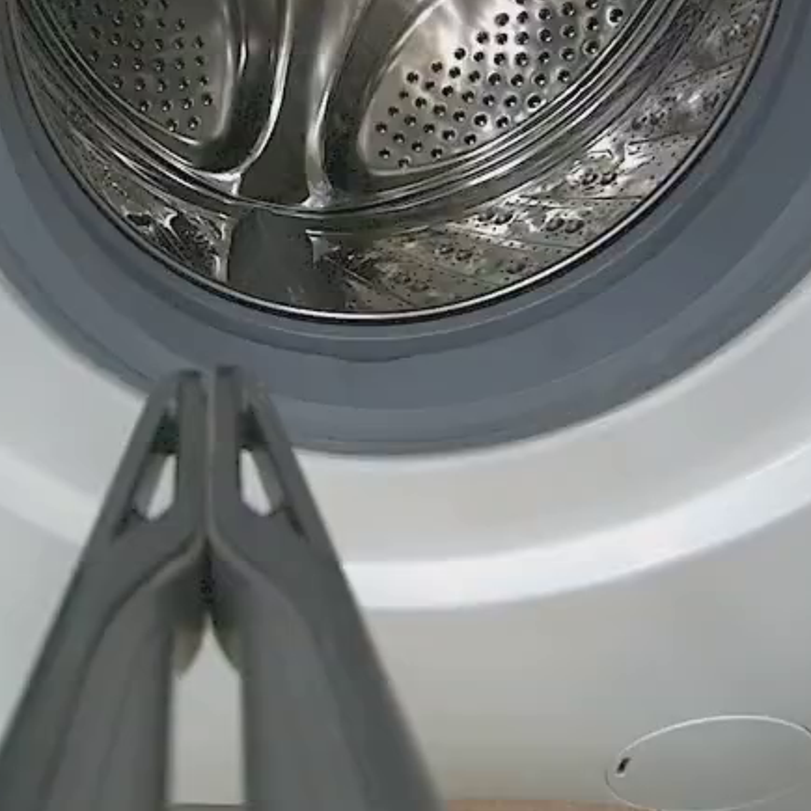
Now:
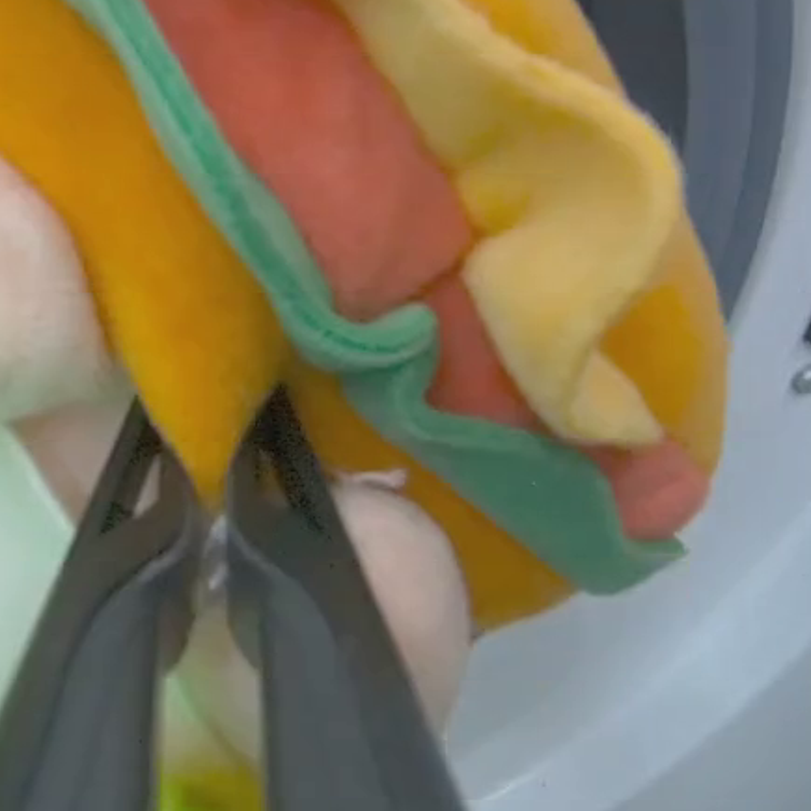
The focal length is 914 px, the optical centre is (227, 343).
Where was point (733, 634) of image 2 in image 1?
out of view
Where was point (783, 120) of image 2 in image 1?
out of view
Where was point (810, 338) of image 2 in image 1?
out of view
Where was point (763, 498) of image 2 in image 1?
out of view
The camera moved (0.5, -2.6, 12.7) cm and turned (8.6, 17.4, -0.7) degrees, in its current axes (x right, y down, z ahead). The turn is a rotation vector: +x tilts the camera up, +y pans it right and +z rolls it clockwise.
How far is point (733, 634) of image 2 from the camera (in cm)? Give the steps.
In image 1: out of view, so can't triangulate
Depth by eye ≈ 27.4 cm
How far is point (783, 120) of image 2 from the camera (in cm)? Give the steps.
In image 1: out of view, so can't triangulate
Depth by eye ≈ 20.3 cm
